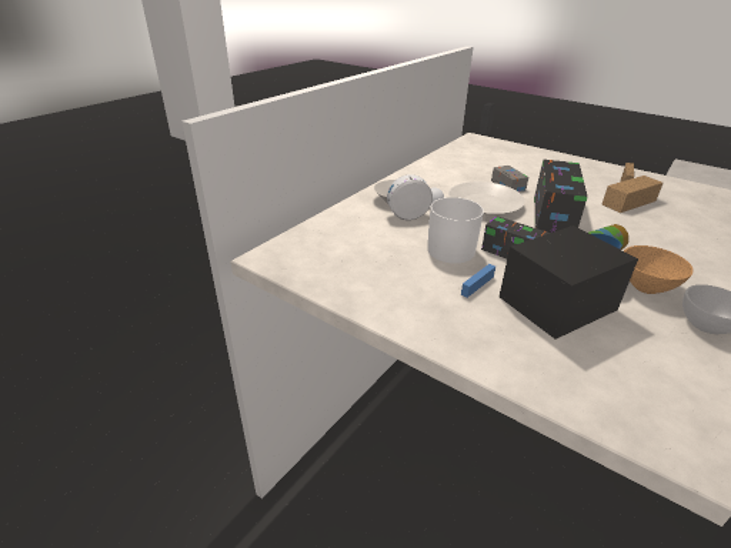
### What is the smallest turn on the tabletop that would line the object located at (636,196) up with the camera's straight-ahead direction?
59°.

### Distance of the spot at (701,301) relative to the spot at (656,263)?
9 cm.

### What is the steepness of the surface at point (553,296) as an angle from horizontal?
90°.

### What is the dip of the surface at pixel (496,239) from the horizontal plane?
90°.

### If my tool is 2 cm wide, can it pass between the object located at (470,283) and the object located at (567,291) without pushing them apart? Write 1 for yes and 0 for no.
1

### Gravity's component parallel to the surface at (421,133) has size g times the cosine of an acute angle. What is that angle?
0°.

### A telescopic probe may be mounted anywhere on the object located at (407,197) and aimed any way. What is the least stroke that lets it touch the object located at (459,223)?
8 cm.

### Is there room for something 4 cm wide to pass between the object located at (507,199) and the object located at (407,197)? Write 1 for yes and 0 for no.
1

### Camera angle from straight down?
56°.

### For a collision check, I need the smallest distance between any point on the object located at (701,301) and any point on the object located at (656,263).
1 cm.

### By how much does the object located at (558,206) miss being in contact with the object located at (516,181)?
3 cm.

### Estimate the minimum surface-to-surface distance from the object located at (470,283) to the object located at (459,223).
5 cm.

